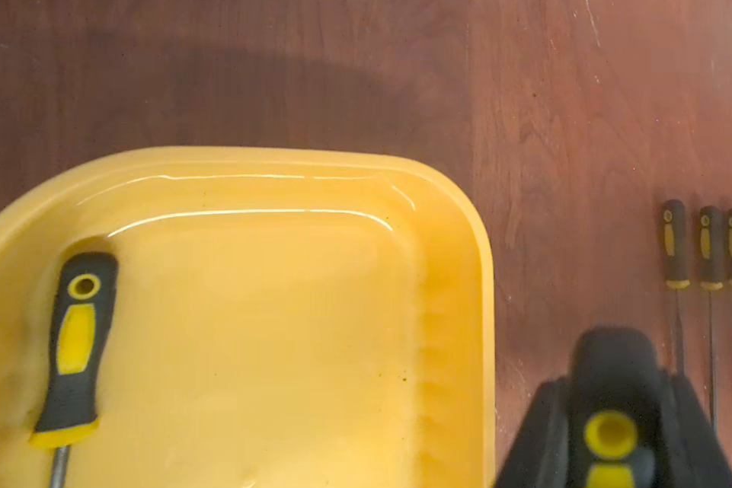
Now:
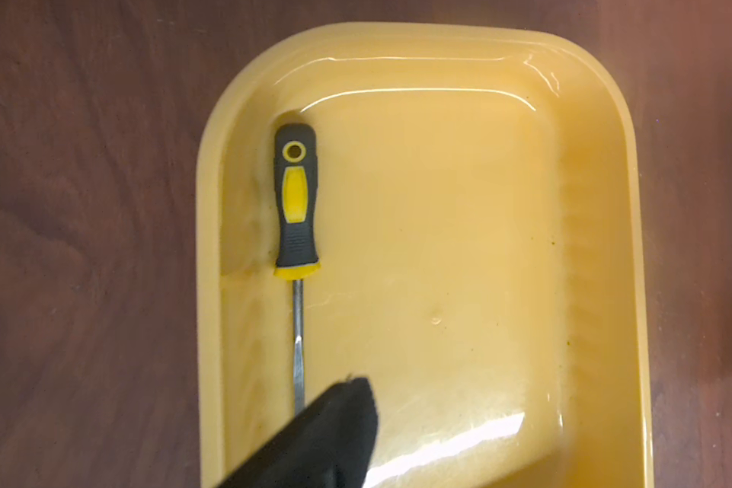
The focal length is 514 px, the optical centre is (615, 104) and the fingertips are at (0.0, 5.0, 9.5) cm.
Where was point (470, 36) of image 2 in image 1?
[313, 160]
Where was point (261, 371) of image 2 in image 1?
out of view
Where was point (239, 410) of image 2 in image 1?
out of view
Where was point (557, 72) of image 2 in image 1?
[416, 195]
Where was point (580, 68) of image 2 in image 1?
[438, 194]
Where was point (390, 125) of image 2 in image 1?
[218, 252]
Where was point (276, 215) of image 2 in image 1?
[46, 365]
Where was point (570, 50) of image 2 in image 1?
[427, 175]
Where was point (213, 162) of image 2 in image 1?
out of view
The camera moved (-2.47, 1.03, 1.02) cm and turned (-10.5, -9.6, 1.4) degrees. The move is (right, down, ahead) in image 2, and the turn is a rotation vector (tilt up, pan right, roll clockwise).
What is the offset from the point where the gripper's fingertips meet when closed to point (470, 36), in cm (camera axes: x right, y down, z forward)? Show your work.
In image 1: (313, 160)
Lens distortion: small
Without the rotation = (313, 160) rotated by (10.5, 9.6, -1.4) degrees = (421, 70)
Shift in x = 421 − 470 = -49 px
Pixels from centre = 421 − 615 = -194 px
Depth = (focal length × move right − pixels from centre × move ahead) ÷ shift = (514 × (-2.47) − (-194) × 1.02) ÷ (-49) = (-1269.58 − (-197.88)) ÷ (-49) = -1071.7 ÷ (-49) = 21.9 cm
Right of the camera ≈ -6.2 cm
Down from the camera ≈ -2.7 cm
Offset = (right, down, depth) − fingertips = (-6.2, -2.7, 21.9) − (0.0, 5.0, 9.5) = (-6.2, -7.7, 12.4) cm
Between the fingers? no
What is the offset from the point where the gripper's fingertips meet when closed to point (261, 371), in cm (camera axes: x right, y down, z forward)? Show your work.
In image 1: out of view, so can't triangulate
Depth by eye ≈ 21.4 cm
Right of the camera ≈ -14.8 cm
Down from the camera ≈ 10.4 cm
Offset = (right, down, depth) − fingertips = (-14.8, 10.4, 21.4) − (0.0, 5.0, 9.5) = (-14.8, 5.4, 11.9) cm
Between the fingers? no
